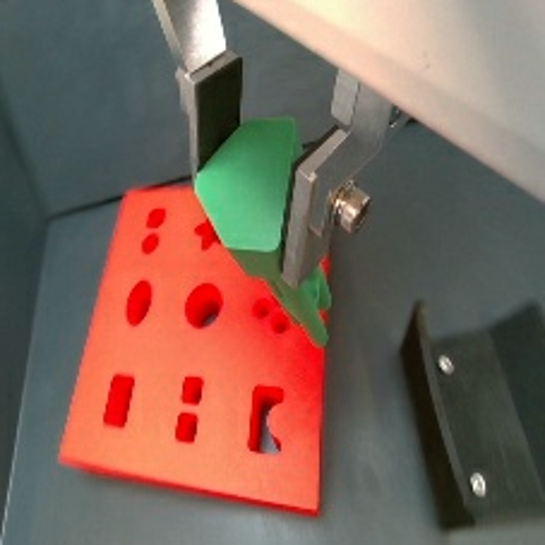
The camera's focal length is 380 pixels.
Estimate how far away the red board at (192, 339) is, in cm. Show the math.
Physical size ≈ 22.9 cm
Endpoints: (92, 321), (323, 364)
Size in the image = √((323 − 92)² + (364 − 321)²) = 235 px
Depth = focal length × physical size / size in the image = 380 × 22.9 / 235 = 37.0 cm
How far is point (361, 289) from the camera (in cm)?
38.5
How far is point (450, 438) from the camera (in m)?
0.266
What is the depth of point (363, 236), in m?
0.405
